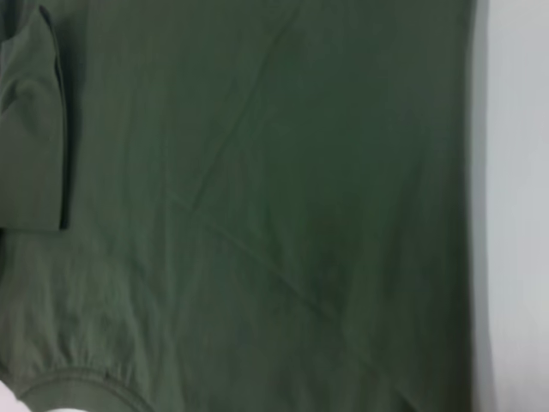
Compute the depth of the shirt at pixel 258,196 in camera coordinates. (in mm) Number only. 286
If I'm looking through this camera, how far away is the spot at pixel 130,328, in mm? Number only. 338
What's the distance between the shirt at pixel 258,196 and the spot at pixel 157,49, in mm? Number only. 149
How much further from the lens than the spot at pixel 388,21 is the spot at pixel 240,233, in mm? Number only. 40
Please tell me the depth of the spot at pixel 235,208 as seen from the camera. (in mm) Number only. 296
